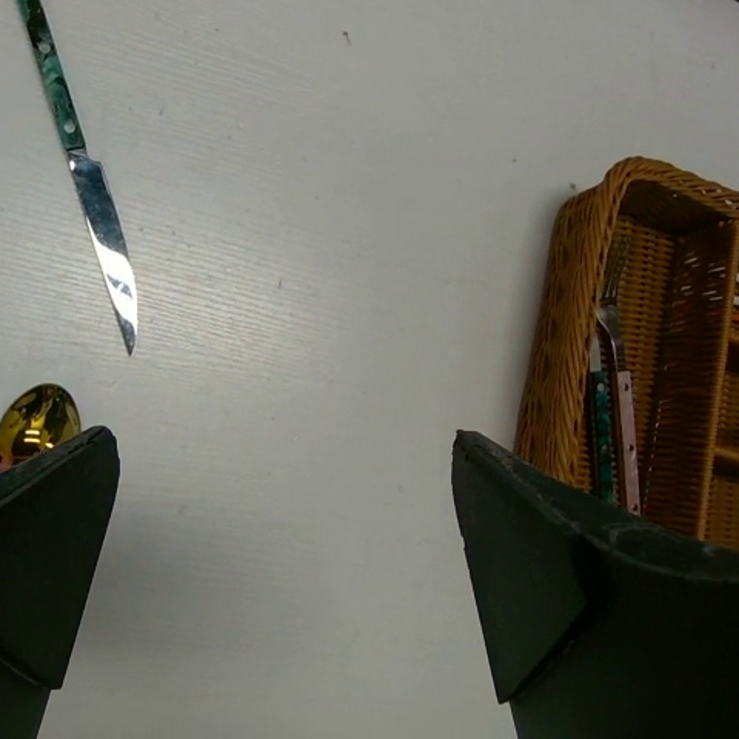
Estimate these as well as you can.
| the green-handled knife located at (88, 173) left/right from fingers | 0.121 m to the left |
| the iridescent gold spoon distance (gripper tips) | 0.207 m |
| the green marbled handle located at (46, 57) from gripper fingertips | 0.310 m |
| the green-handled knife located at (88, 173) depth along approach from the fingertips | 0.229 m |
